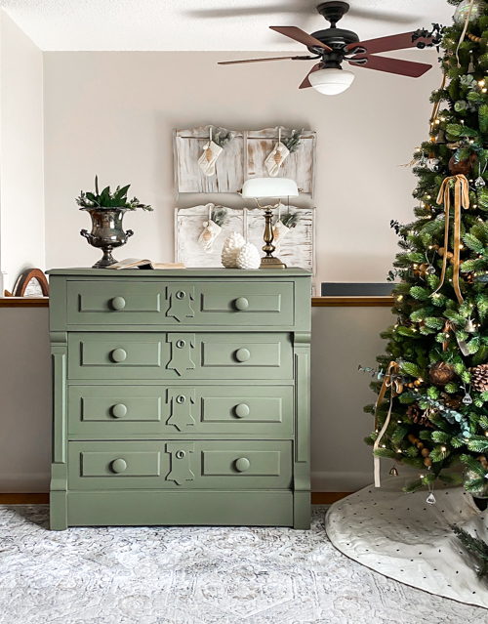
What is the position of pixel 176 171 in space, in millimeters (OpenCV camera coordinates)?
(-560, -1161, 4789)

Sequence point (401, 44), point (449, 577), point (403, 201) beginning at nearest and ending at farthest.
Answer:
1. point (449, 577)
2. point (401, 44)
3. point (403, 201)

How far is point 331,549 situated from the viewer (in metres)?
2.12

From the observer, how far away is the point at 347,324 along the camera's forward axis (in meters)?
2.68

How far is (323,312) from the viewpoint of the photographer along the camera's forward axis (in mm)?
2672

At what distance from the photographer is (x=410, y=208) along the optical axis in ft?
15.9

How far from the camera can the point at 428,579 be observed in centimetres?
185

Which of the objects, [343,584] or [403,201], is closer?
[343,584]

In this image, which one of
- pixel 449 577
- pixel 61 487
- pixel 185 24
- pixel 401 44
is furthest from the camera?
pixel 185 24

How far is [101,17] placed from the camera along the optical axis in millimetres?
3949

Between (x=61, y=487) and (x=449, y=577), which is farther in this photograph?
(x=61, y=487)

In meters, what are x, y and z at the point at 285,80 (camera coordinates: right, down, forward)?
(0.34, -1.91, 4.78)

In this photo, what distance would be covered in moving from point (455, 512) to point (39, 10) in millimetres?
3858

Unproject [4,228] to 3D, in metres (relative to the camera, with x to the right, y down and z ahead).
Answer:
(-1.57, -0.55, 3.80)

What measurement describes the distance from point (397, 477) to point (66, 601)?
1.51m

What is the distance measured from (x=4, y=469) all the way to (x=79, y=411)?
751mm

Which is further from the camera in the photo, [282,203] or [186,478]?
[282,203]

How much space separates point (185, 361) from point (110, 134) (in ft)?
10.2

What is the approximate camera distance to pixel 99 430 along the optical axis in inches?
89.5

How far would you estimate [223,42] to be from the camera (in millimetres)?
4523

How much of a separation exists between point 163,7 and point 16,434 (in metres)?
2.82

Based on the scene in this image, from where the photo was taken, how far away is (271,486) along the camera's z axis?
2287 mm

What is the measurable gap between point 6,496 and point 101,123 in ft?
10.4
